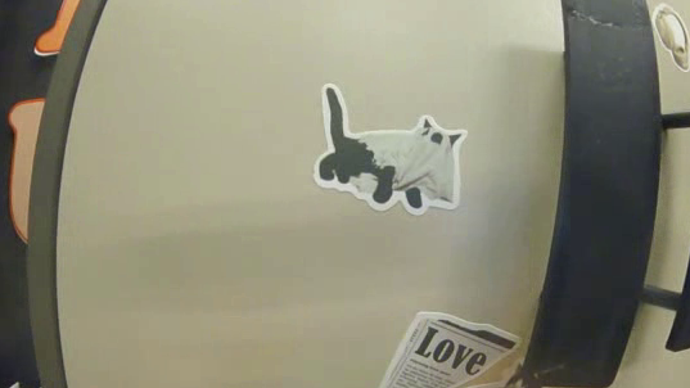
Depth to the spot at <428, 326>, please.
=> 0.133 meters
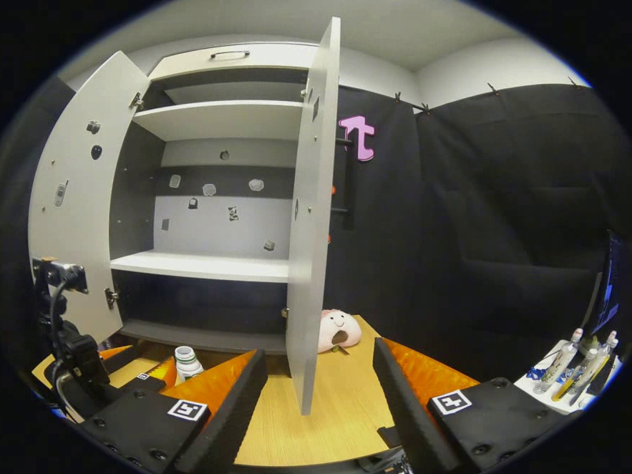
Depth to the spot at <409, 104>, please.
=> 1.099 meters
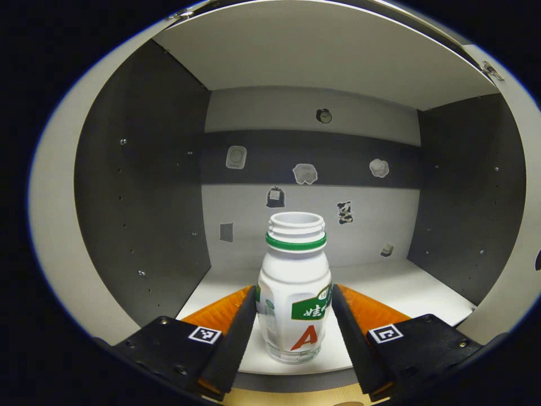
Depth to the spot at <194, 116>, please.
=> 0.268 meters
